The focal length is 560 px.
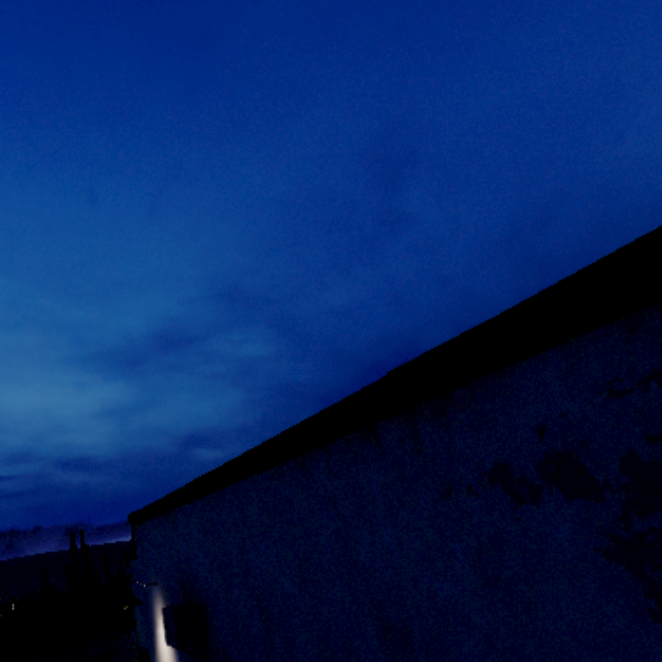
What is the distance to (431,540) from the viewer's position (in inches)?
140

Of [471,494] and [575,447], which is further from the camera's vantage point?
[471,494]

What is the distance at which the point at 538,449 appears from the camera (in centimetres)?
285

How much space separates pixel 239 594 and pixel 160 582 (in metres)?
4.39

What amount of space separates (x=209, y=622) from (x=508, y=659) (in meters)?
5.93

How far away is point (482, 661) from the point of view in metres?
3.17

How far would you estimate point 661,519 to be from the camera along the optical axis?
7.55 feet

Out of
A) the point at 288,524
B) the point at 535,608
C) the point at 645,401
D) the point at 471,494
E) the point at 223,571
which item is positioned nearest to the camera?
the point at 645,401

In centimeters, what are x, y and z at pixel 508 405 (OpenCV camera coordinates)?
(97, 43, 302)

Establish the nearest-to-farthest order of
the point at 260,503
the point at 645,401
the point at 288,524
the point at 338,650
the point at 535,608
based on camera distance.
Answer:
1. the point at 645,401
2. the point at 535,608
3. the point at 338,650
4. the point at 288,524
5. the point at 260,503

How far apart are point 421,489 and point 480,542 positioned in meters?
0.57

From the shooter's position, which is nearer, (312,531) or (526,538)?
(526,538)

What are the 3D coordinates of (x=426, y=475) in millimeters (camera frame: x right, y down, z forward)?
(631, 976, 3607)

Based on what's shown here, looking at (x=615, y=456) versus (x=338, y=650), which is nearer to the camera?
(x=615, y=456)

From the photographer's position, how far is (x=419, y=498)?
3669 mm

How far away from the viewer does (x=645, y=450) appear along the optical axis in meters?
2.37

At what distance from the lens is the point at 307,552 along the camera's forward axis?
16.6 feet

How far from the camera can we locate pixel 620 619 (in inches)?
96.1

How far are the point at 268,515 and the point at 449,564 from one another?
9.24ft

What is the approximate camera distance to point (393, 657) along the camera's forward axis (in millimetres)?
3931

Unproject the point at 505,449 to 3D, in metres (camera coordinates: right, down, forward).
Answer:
(0.96, 0.67, 3.04)

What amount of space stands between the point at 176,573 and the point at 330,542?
5683 mm

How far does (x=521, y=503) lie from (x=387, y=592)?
5.16ft
